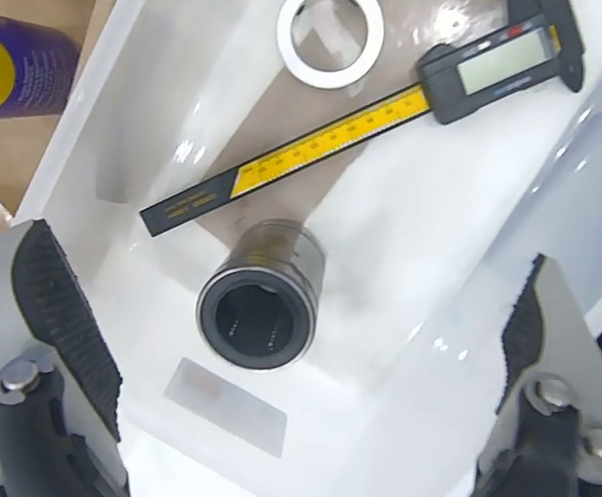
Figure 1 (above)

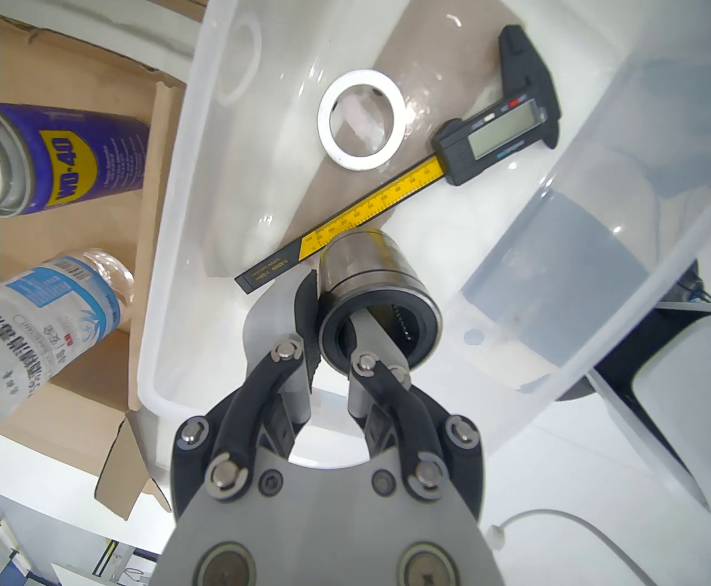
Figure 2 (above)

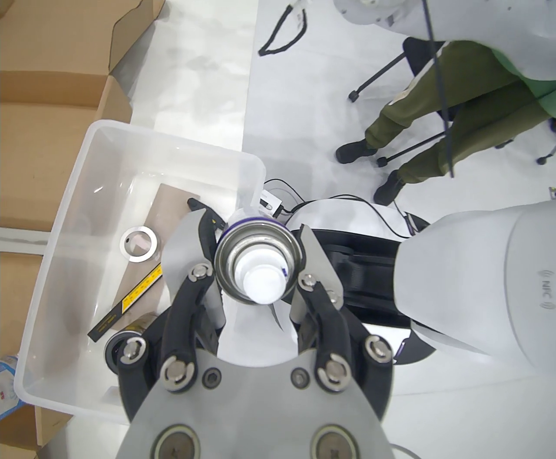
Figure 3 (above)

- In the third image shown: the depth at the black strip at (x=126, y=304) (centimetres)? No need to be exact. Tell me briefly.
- Estimated at 27 cm.
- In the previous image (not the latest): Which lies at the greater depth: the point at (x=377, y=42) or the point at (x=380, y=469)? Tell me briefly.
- I think the point at (x=377, y=42).
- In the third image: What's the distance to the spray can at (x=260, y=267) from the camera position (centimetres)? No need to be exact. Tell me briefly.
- I'd say 9 cm.
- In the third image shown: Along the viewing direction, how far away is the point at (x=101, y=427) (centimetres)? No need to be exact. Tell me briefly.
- 25 cm or so.
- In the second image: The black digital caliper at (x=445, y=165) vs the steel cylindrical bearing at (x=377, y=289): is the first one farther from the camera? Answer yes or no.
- Yes.
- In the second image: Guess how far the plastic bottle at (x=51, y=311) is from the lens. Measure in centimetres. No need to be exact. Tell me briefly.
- Roughly 14 cm from the viewpoint.
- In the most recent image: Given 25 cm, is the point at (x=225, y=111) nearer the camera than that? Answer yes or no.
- No.
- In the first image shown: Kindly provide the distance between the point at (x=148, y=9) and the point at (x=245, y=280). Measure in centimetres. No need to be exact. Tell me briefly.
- approx 10 cm
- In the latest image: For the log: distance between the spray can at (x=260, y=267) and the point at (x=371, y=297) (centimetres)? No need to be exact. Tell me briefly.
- Approximately 82 cm.
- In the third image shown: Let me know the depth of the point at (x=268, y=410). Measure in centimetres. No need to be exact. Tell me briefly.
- 5 cm, roughly.
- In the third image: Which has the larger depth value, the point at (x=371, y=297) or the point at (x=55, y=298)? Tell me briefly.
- the point at (x=371, y=297)
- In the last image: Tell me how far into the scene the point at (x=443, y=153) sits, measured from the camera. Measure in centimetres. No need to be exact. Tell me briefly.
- Roughly 83 cm.
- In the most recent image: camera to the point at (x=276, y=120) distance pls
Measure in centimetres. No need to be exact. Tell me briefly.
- The camera is 119 cm from the point at (x=276, y=120).
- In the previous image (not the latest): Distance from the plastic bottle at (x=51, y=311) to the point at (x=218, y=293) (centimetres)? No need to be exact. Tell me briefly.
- My estimate is 10 cm.
